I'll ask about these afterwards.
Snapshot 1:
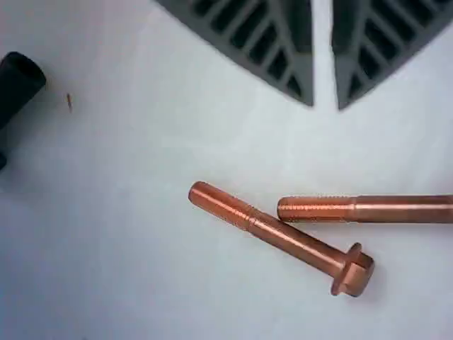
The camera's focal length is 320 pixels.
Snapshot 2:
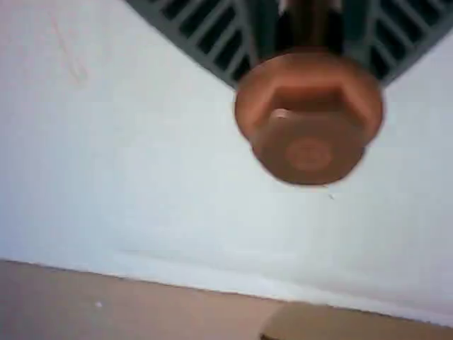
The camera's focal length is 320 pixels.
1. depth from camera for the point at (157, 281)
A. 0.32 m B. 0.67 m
A
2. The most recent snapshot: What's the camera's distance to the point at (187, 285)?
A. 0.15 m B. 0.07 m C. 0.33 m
C
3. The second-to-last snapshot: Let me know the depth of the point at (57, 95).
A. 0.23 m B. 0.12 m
A
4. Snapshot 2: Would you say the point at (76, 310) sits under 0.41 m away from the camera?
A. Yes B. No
A
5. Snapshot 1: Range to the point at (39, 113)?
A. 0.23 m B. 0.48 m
A
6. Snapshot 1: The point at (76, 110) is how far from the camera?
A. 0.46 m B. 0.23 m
B
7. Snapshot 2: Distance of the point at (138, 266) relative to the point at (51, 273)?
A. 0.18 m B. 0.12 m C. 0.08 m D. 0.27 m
C
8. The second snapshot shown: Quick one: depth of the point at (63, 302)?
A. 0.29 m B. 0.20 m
A
